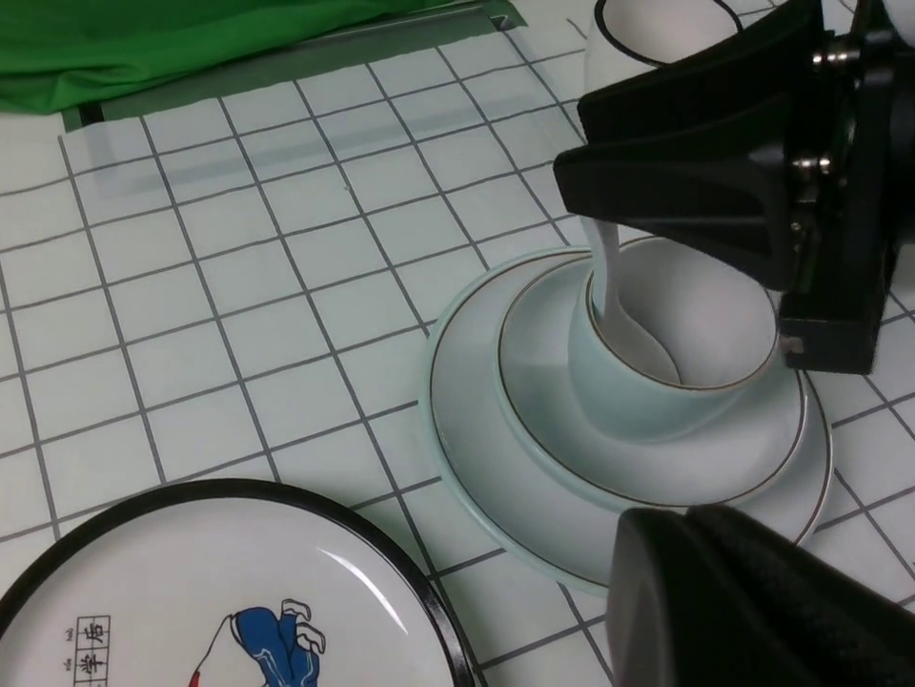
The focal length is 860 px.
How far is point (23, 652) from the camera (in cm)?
32.6
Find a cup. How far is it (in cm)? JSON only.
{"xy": [701, 306], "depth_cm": 35.5}
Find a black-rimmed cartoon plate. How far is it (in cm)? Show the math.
Position in the image: (226, 585)
Endpoints: (14, 583), (428, 583)
Size in the image = 428 - 14 = 414 px
Physical size ≈ 15.8 cm
Distance from the camera = focal length * physical size / size in the image = 860 * 15.8 / 414 = 32.8 cm
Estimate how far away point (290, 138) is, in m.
0.499
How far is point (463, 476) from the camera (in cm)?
36.6
